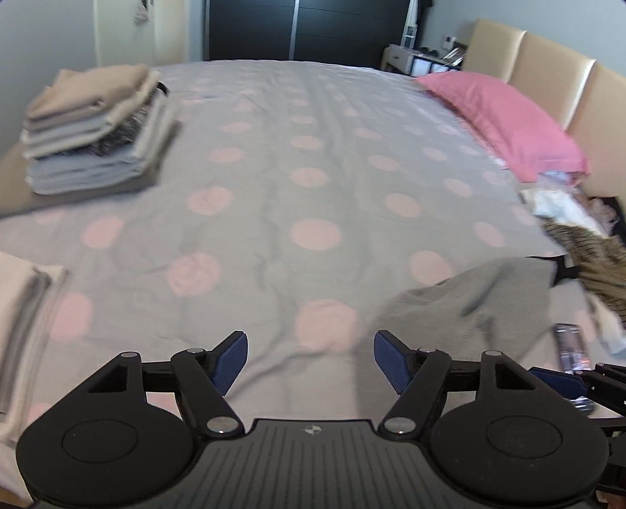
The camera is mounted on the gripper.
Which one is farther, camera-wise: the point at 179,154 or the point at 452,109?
point at 452,109

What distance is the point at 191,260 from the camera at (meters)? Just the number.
0.369

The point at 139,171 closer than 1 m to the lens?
Yes.

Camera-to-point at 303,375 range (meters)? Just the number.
0.281

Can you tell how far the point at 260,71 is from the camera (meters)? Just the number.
1.106

